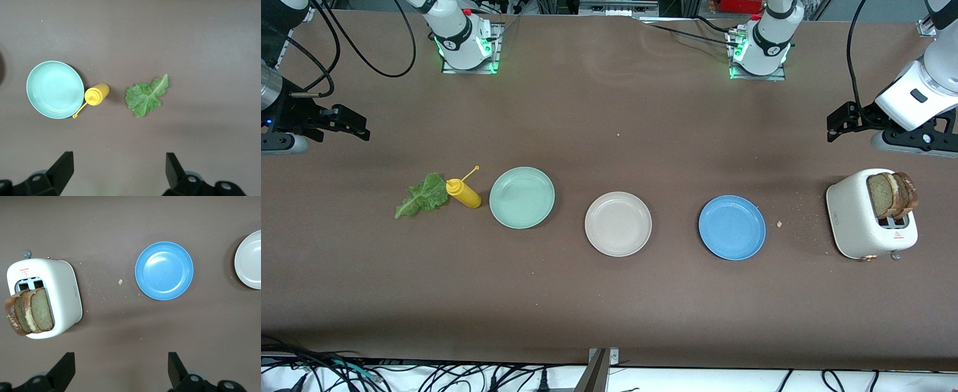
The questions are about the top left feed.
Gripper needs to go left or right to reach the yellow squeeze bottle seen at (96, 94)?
Left

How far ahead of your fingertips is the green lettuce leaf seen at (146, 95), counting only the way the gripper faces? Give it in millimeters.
375 mm

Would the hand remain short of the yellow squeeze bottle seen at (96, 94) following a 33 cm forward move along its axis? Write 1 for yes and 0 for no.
0

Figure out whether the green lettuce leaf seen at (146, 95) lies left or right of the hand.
Right

